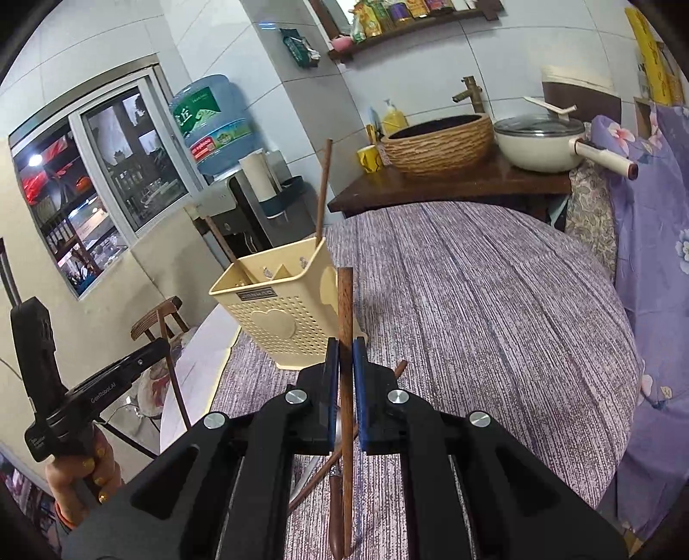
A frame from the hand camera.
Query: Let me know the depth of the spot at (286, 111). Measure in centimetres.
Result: Around 78.6 centimetres
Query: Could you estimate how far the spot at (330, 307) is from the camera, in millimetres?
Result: Around 267 millimetres
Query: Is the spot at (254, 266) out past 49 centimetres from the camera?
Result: No
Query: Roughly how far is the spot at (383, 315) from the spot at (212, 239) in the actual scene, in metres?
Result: Around 0.964 metres
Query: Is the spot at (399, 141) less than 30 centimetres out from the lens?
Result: No
